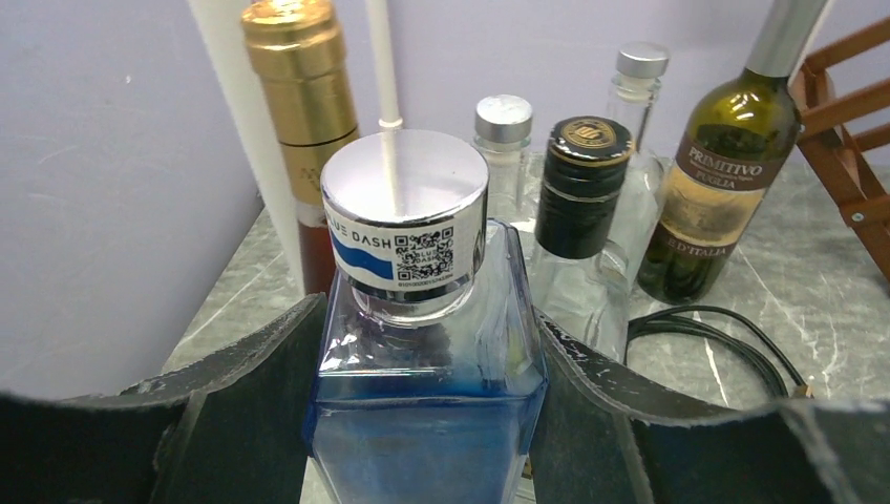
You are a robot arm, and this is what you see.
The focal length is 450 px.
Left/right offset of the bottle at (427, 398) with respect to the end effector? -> 0.3 centimetres right
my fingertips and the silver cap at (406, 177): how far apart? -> 6.6 centimetres
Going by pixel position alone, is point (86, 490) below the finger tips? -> yes
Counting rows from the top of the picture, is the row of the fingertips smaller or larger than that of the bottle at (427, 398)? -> smaller
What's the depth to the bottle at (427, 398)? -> 9.6 centimetres
